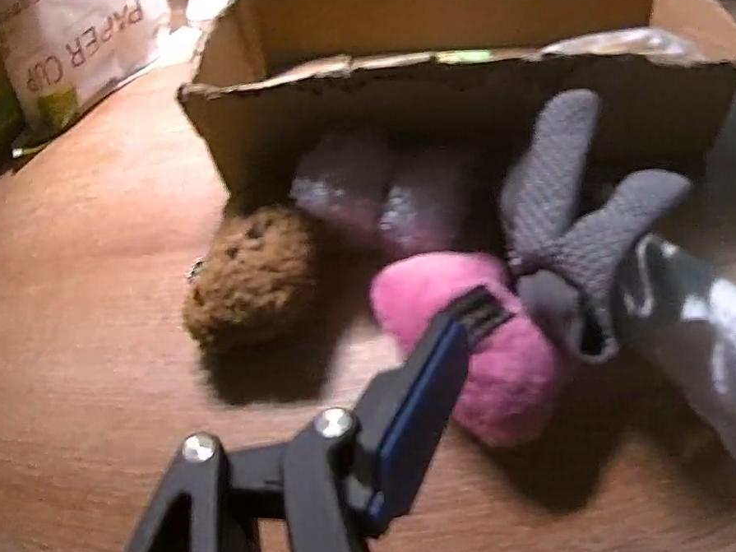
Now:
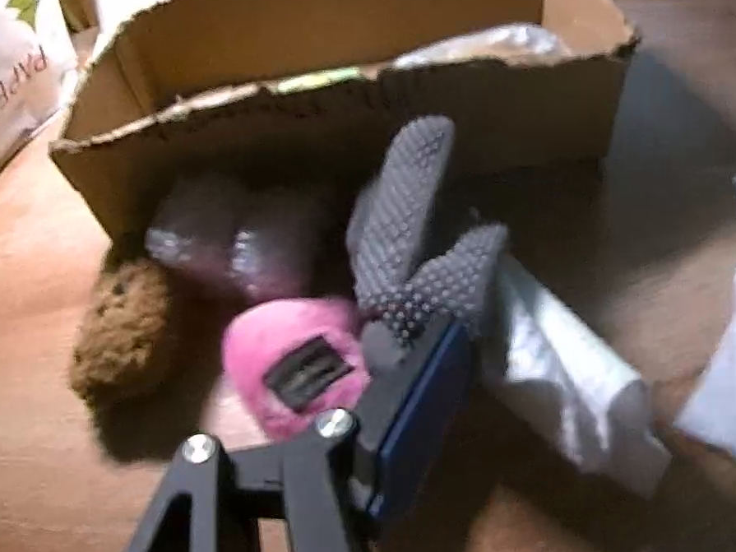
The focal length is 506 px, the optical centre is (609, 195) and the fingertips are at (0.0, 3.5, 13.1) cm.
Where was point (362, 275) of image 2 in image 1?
[518, 231]
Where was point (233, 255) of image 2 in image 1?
[386, 208]
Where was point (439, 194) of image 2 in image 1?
[586, 164]
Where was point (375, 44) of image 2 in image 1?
[505, 29]
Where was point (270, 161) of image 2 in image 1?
[423, 125]
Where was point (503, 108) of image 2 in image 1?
[639, 98]
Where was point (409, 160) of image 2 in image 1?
[561, 131]
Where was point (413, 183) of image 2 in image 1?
[565, 151]
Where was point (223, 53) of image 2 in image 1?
[345, 22]
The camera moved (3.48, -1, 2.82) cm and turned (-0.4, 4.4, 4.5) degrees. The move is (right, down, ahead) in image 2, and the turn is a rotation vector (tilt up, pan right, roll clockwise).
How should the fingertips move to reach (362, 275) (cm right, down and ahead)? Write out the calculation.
In image 1: (518, 231)
Lens distortion: too large to triangulate
Estimated depth ≈ 13.5 cm
Right of the camera ≈ -7.3 cm
Down from the camera ≈ 2.4 cm
From the fingertips = (right, down, depth) − fingertips = (-7.3, 2.4, 13.5) − (0.0, 3.5, 13.1) = (-7.3, -1.1, 0.4) cm
Between the fingers? no
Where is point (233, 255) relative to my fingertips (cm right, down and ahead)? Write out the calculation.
In image 1: (386, 208)
Lens distortion: too large to triangulate
Estimated depth ≈ 13.7 cm
Right of the camera ≈ -12.9 cm
Down from the camera ≈ 2.1 cm
From the fingertips = (right, down, depth) − fingertips = (-12.9, 2.1, 13.7) − (0.0, 3.5, 13.1) = (-12.9, -1.4, 0.6) cm
Between the fingers? no
